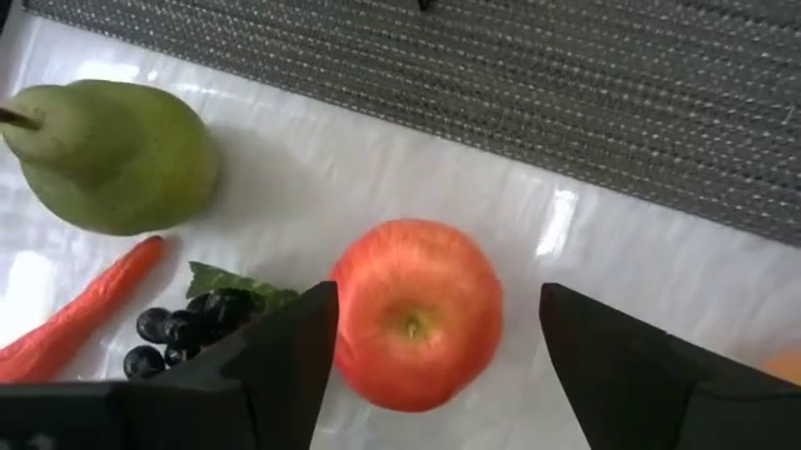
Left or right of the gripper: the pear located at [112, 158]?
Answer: left
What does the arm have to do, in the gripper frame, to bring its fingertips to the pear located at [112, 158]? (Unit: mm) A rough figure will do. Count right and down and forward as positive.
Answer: [-129, -27, +66]
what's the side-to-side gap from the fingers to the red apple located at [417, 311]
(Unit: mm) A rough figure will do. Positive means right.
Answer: -6
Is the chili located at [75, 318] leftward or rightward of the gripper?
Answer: left
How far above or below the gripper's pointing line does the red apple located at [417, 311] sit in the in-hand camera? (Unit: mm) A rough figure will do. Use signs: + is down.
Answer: +20
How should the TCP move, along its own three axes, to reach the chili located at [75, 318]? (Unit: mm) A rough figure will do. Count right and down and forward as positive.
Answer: [-186, +63, +88]
